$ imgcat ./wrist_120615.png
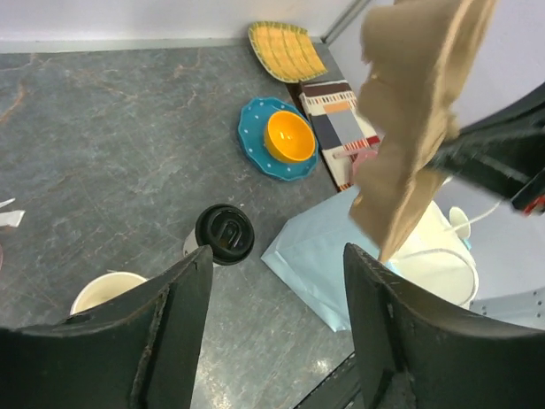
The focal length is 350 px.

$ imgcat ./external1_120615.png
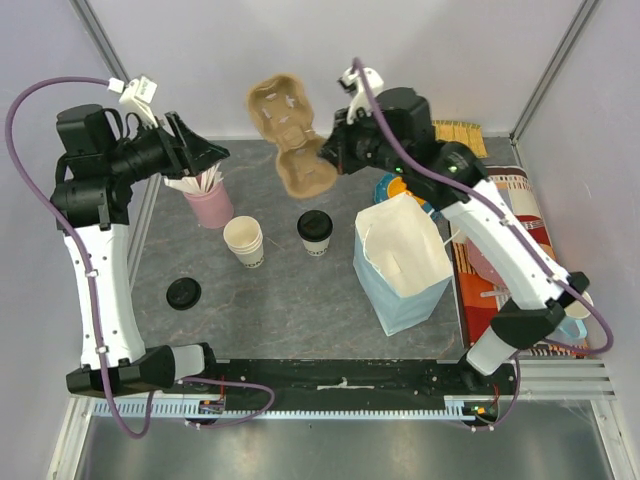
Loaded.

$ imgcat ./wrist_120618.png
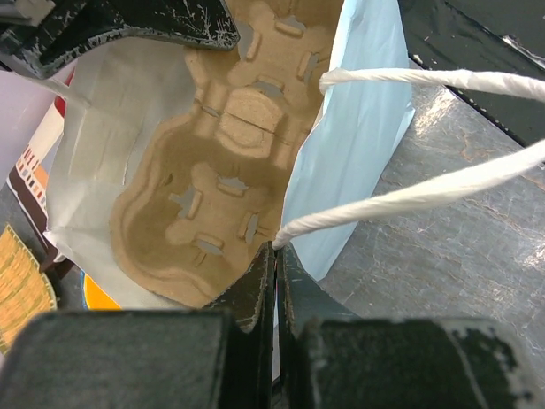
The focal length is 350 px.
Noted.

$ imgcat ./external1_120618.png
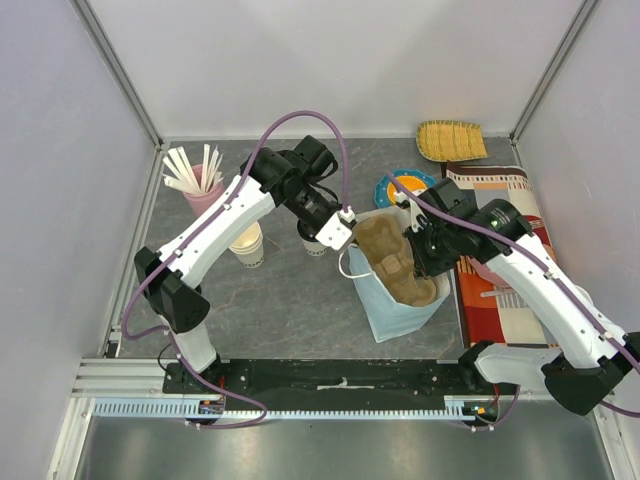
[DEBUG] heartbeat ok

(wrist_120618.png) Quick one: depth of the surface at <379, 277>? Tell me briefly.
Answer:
Approximately 37.7 centimetres.
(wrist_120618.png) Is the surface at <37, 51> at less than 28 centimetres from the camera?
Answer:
Yes.
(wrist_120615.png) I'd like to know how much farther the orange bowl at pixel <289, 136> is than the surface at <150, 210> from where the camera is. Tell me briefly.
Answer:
I'd say 16.3 centimetres.
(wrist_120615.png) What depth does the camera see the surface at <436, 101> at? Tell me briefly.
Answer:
That's 15.4 centimetres.
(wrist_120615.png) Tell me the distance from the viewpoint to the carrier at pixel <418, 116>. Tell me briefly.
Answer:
It's about 16.6 centimetres away.
